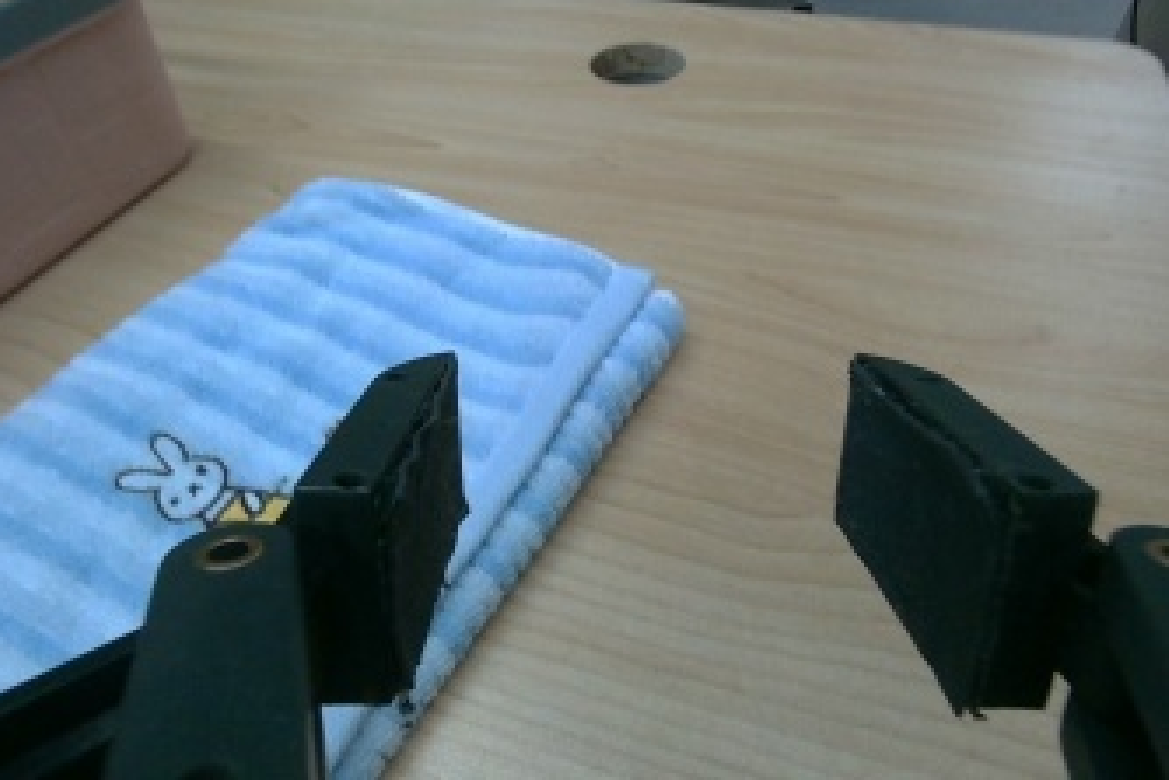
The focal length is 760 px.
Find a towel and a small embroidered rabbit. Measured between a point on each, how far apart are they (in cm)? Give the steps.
Towel: at (1, 554), depth ~ 18.4 cm
Small embroidered rabbit: at (187, 487), depth ~ 19.9 cm
Difference in the image plane ~ 4.0 cm
Depth difference = 19.9 - 18.4 = 1.5 cm
Straight-line distance = sqrt(difference in the image plane**2 + depth difference**2) = sqrt(4.0**2 + 1.5**2) = 4.3 cm
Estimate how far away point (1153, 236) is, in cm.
27.5
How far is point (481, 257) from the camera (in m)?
0.259
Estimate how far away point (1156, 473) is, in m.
0.204
